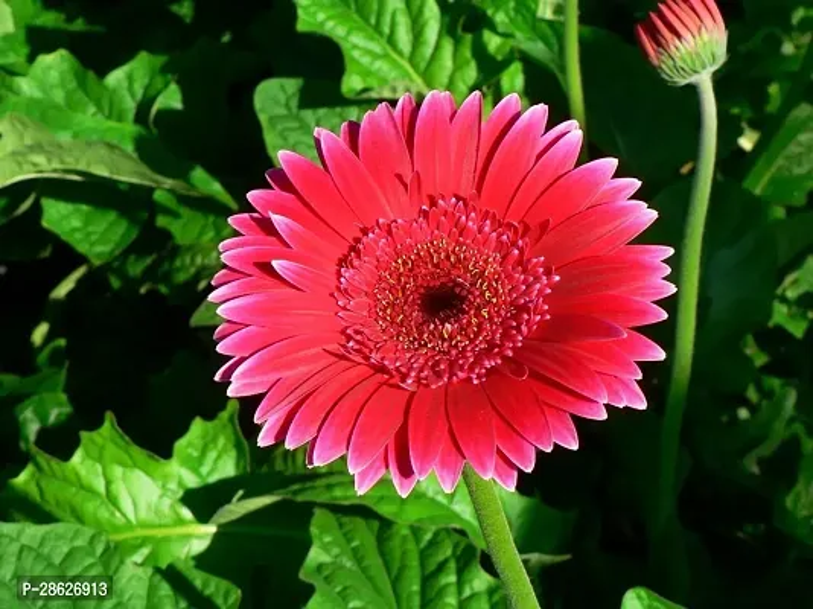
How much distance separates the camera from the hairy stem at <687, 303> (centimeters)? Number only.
39.2

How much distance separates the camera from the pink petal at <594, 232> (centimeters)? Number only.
35.9

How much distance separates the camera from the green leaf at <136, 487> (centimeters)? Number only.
45.1

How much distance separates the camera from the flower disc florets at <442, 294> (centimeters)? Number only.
41.2

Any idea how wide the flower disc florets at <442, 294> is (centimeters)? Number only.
4.7

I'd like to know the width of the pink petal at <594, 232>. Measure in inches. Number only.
0.4

